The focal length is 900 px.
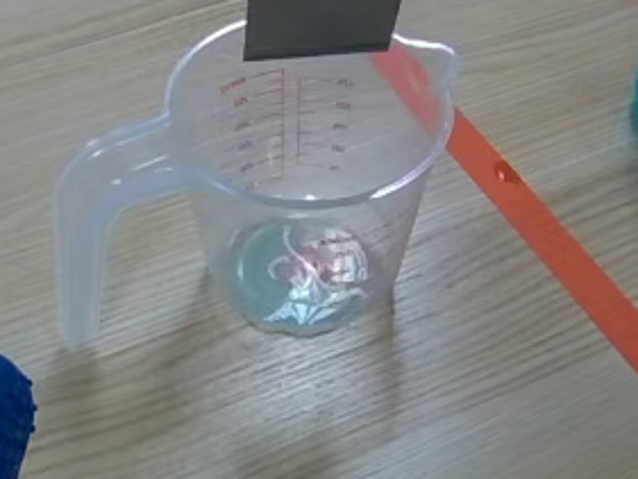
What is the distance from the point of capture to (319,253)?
0.957 ft

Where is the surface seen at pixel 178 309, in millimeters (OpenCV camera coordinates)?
(-54, 27, 343)

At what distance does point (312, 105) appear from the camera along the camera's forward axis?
34.4cm

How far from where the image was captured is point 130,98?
1.383 ft

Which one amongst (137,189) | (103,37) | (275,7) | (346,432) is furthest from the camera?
(103,37)

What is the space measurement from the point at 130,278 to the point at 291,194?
0.251 feet

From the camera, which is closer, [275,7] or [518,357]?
[275,7]

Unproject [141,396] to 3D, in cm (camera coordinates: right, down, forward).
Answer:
(-6.4, 5.7, 31.7)

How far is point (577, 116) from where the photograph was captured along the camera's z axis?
433mm

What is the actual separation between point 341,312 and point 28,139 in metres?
0.168

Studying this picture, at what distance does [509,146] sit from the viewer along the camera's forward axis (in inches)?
16.37

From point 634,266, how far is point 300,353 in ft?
0.478

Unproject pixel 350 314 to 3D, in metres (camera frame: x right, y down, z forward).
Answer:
(0.012, 0.029, 0.338)

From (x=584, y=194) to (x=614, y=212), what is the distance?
0.015 meters

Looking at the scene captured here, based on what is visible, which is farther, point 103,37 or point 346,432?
point 103,37

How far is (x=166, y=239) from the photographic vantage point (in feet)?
1.202

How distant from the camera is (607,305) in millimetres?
358

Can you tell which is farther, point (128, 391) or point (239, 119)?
point (239, 119)

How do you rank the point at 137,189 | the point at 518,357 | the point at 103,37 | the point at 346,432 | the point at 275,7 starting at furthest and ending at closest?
the point at 103,37 → the point at 518,357 → the point at 346,432 → the point at 137,189 → the point at 275,7

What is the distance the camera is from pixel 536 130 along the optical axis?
424 mm

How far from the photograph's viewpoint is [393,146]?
1.123ft

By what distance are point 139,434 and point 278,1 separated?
0.153 metres

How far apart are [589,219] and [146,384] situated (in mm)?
201
